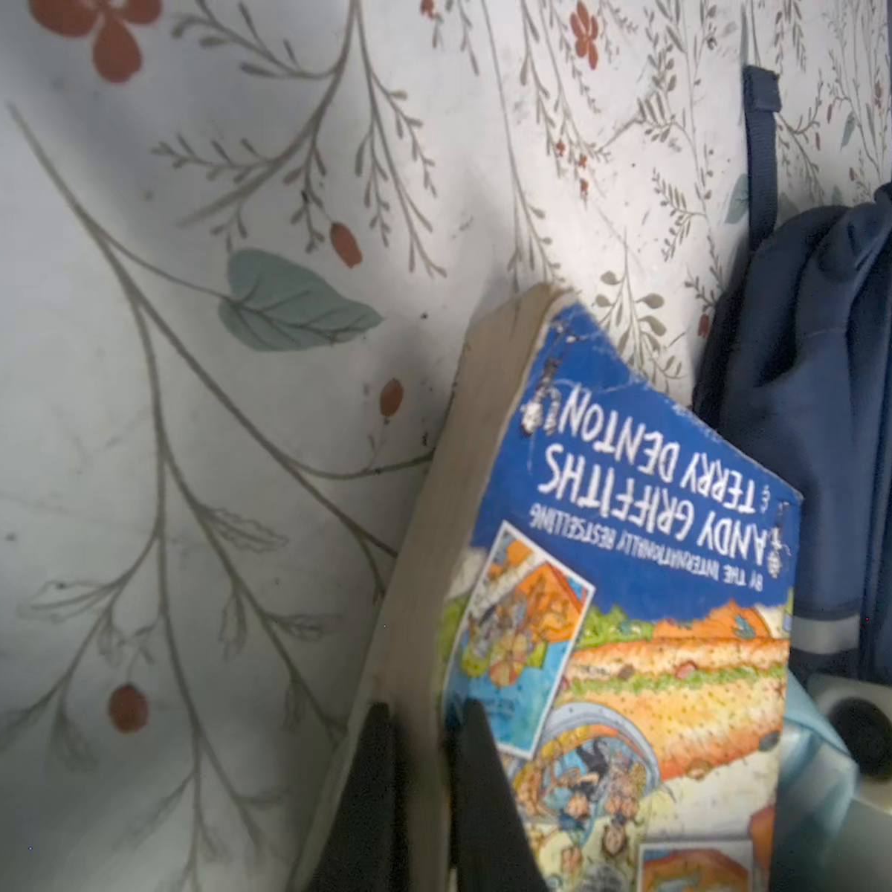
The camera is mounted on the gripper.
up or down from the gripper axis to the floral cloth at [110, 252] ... Up.
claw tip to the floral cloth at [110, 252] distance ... 93 millimeters.
